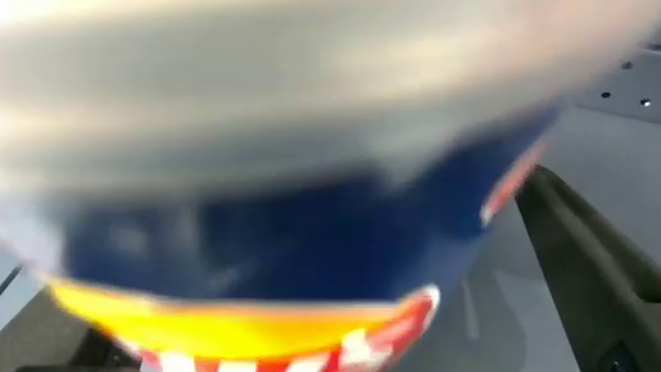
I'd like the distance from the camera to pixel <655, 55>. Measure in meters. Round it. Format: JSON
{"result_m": 0.28}

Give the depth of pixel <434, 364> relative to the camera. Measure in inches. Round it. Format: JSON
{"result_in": 8}

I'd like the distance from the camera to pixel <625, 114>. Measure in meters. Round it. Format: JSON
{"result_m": 0.31}

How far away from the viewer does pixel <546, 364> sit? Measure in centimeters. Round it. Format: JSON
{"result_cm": 20}

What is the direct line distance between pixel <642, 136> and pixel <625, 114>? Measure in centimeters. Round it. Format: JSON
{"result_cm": 2}

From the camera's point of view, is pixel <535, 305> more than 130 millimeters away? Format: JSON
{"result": true}

